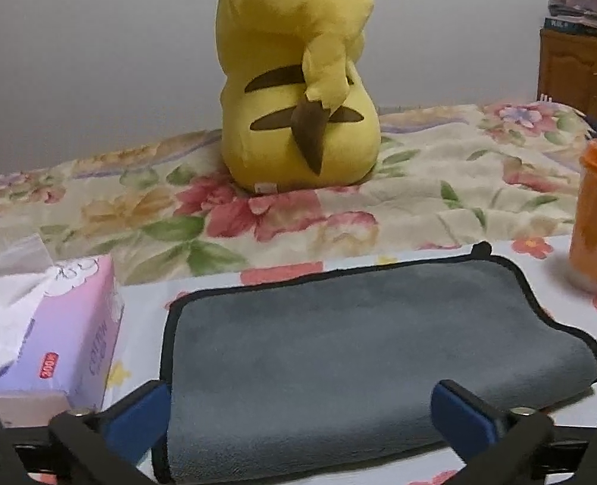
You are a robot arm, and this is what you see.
[request] Depth of the spot at pixel <509, 478> from the viewer?
A) 10.6 centimeters
B) 4.0 centimeters
C) 6.5 centimeters
D) 2.5 centimeters
[reply] C
[request] Depth of the spot at pixel <341, 220> from the viewer?
A) 30.6 centimeters
B) 54.8 centimeters
[reply] B
[request] Depth of the spot at pixel <422, 400> from the viewer?
A) 47.4 centimeters
B) 24.7 centimeters
[reply] B
[request] Depth of the spot at pixel <108, 22> from the viewer?
A) 55.2 centimeters
B) 132.0 centimeters
C) 85.4 centimeters
D) 204.2 centimeters
[reply] B
[request] Depth of the spot at pixel <433, 188> from the viewer?
A) 147.9 centimeters
B) 95.4 centimeters
C) 61.6 centimeters
[reply] C
[request] Depth of the spot at pixel <571, 34> from the viewer?
A) 295.3 centimeters
B) 205.0 centimeters
C) 142.4 centimeters
[reply] C
